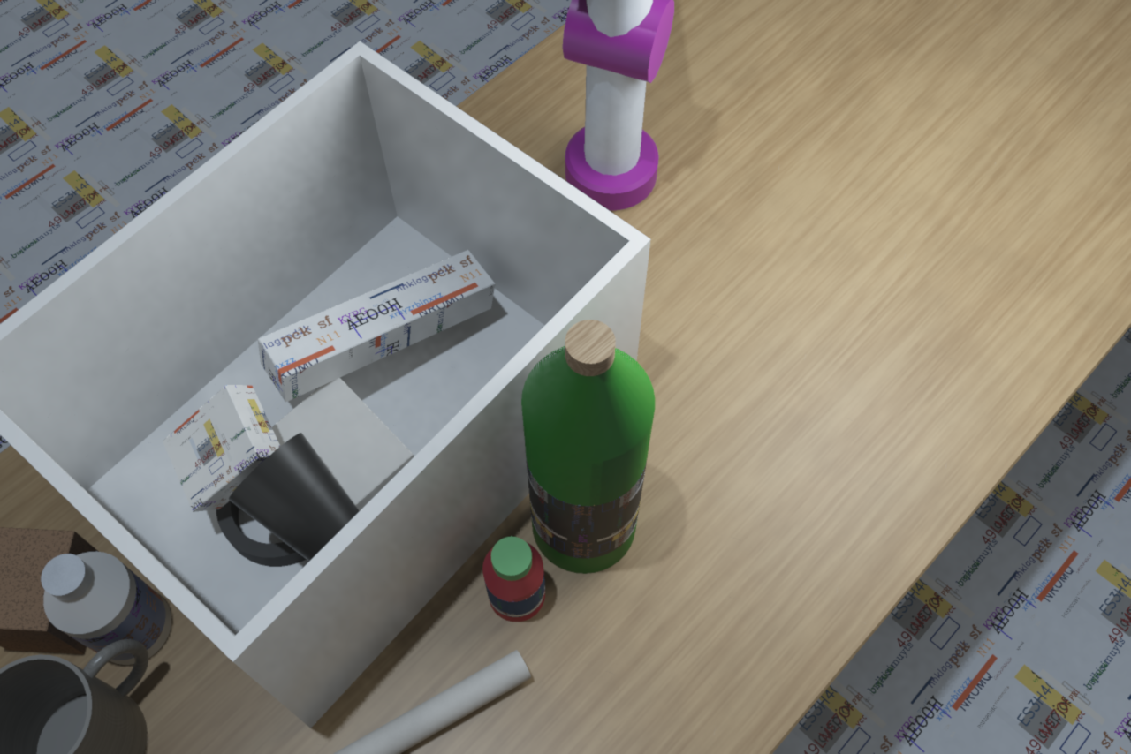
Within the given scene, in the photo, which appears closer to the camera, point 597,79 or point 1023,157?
point 597,79

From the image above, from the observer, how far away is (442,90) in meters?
2.208

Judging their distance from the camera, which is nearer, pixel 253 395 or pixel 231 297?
pixel 253 395

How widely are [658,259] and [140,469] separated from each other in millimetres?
507

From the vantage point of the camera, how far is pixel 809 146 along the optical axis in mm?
1108

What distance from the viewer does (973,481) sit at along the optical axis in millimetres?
936

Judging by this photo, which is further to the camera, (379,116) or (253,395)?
(379,116)

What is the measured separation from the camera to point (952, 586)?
1.723m

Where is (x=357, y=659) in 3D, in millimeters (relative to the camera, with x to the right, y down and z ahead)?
(-159, 216, 831)

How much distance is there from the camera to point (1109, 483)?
1804 millimetres

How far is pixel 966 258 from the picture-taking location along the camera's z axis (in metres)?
1.044

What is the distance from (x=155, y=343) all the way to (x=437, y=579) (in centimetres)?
30.0

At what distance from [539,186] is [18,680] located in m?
0.519

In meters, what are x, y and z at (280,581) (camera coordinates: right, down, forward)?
(-0.234, 0.168, 0.893)

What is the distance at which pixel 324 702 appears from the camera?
83.1 centimetres

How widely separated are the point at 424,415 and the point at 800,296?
0.368 m

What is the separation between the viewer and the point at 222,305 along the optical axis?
3.039ft
